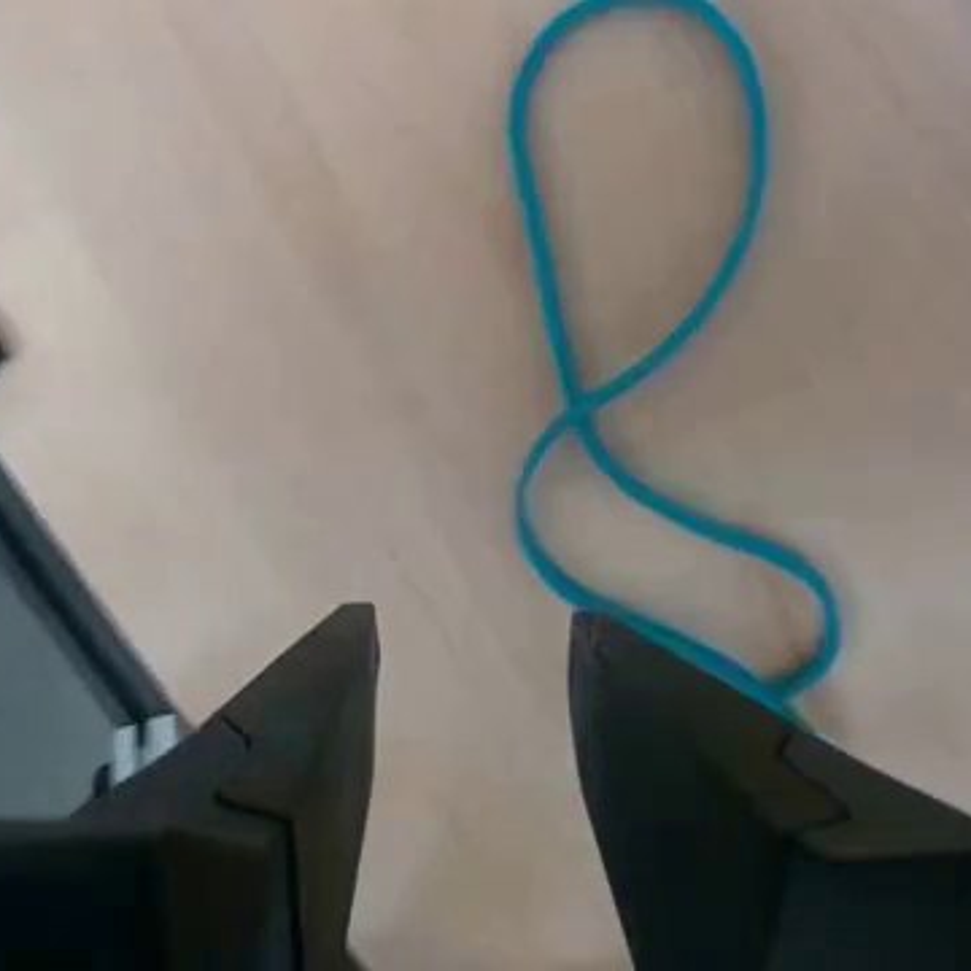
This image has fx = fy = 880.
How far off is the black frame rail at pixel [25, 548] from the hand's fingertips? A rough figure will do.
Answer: 4 in.
